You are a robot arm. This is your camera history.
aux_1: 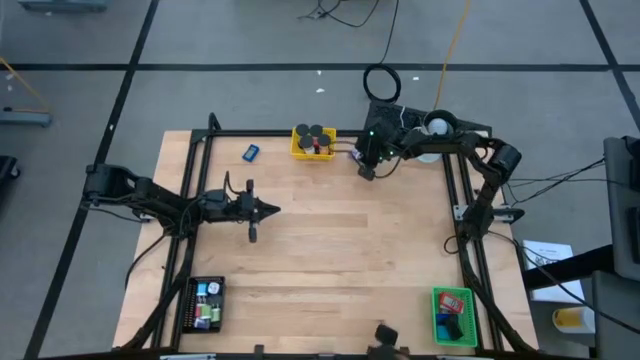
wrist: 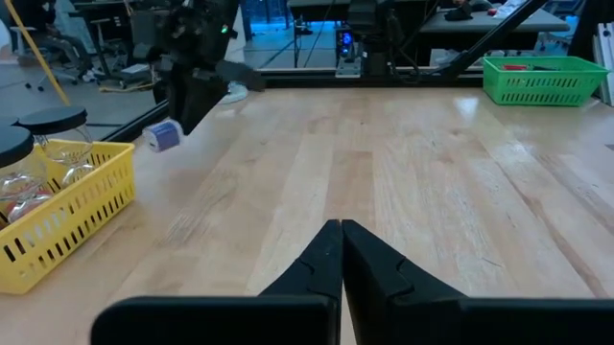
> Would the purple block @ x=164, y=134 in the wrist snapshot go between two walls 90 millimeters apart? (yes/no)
yes
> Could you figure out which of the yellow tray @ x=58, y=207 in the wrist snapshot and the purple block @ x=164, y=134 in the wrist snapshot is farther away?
the purple block
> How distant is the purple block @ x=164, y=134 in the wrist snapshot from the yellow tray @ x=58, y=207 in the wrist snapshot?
155 millimeters
